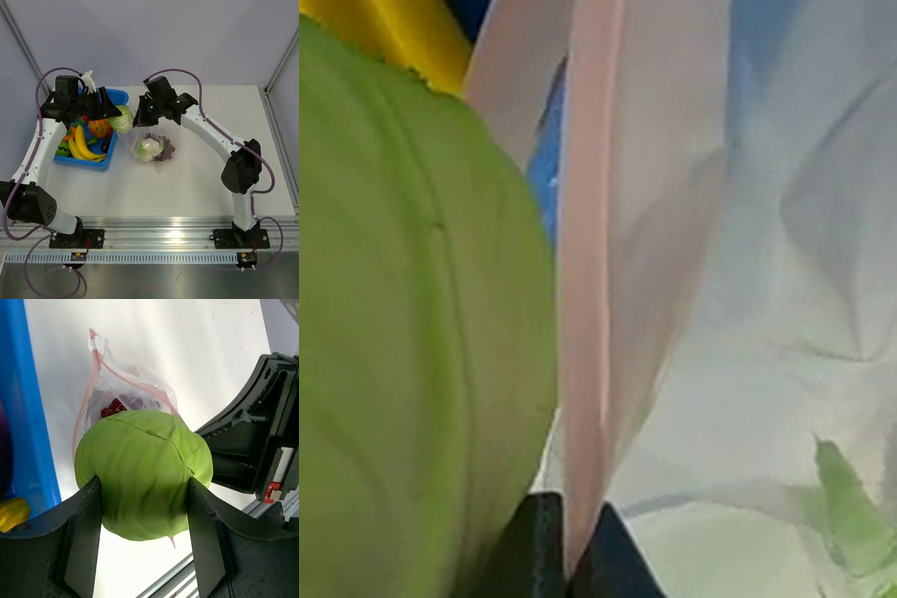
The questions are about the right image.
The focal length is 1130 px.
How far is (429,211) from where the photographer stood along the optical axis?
13.2 centimetres

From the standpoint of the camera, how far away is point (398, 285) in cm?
12.6

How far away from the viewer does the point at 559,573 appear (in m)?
0.11

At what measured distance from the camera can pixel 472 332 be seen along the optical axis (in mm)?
134

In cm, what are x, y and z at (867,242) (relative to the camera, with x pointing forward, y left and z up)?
(33.9, -8.0, 1.6)

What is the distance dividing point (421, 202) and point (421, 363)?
19mm

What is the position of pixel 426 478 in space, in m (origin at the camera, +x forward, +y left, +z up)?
(0.126, 0.019, -0.020)

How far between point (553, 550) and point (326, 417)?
28 mm

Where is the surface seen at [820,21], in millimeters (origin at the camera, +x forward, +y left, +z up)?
(355, -69, 85)

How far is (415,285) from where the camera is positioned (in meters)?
0.13

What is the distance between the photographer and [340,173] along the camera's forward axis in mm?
125

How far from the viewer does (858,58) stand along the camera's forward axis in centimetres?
35.2

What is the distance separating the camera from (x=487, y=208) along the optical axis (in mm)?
141

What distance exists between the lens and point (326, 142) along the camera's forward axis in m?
0.12

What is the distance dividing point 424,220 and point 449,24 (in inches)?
11.10
